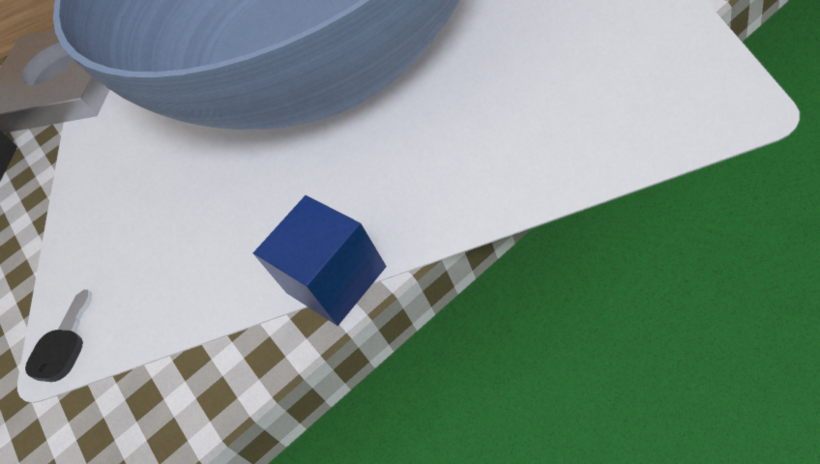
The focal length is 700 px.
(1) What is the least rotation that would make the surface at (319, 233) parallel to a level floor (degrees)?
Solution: 0°
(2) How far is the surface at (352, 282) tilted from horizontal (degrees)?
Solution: 90°
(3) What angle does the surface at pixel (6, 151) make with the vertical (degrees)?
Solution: 0°
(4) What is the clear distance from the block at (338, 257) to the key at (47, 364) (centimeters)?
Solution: 9.0 centimetres
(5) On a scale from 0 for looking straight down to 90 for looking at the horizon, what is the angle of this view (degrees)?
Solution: 40°
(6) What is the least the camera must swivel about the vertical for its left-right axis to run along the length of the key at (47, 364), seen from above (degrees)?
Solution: 78°
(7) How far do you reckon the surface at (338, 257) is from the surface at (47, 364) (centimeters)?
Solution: 13.6 centimetres
